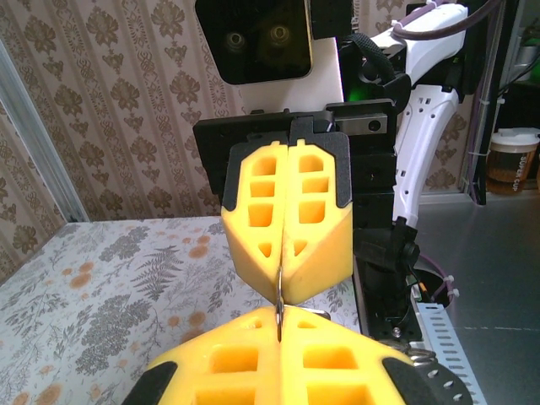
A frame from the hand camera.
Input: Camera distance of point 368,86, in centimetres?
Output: 25.5 cm
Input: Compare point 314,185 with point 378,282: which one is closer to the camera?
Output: point 314,185
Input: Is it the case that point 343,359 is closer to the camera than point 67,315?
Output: yes
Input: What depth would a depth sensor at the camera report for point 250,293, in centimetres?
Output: 57.6 cm
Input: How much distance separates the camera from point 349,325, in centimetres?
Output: 49.6 cm
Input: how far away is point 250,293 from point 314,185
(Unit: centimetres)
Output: 47.8 cm
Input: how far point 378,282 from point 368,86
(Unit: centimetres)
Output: 32.6 cm
